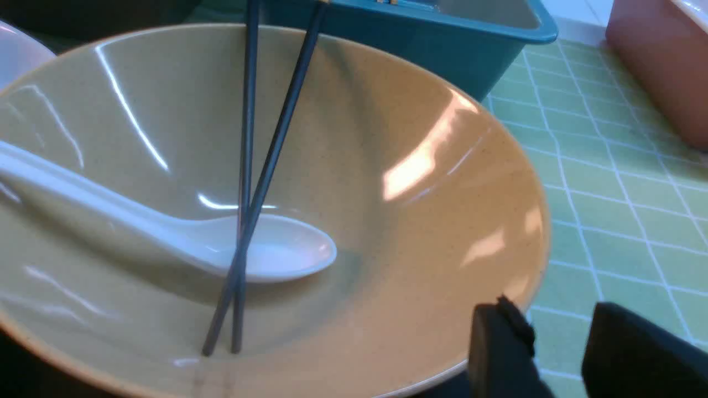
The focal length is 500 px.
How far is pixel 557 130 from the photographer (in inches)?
16.67

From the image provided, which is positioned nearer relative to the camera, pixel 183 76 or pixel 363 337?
pixel 363 337

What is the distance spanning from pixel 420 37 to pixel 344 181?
0.409ft

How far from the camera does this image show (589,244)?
1.065ft

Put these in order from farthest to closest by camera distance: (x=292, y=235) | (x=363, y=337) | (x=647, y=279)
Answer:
1. (x=647, y=279)
2. (x=292, y=235)
3. (x=363, y=337)

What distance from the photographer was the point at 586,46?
1.883 feet

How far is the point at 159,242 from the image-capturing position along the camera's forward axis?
0.765ft

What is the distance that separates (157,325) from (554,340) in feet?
0.638

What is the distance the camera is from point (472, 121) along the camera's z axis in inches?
10.10

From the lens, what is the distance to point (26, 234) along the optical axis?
19.3 cm

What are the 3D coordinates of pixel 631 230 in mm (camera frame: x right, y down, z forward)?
(182, 15, 342)

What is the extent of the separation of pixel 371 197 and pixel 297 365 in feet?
0.334

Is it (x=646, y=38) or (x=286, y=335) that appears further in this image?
(x=646, y=38)

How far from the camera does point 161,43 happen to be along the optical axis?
260mm

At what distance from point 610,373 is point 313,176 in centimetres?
19.8

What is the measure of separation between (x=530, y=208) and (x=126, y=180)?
19.1 cm

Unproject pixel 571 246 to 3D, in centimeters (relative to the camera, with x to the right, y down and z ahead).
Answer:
(13.2, 2.4, 32.0)

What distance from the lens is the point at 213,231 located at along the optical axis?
25.9cm

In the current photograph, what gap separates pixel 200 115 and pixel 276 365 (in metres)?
0.140

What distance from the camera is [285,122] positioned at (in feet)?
0.849

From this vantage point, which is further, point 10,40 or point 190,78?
point 10,40

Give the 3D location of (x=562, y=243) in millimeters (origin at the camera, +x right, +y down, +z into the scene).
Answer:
(126, 22, 320)

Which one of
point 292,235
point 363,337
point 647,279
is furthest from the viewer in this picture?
point 647,279
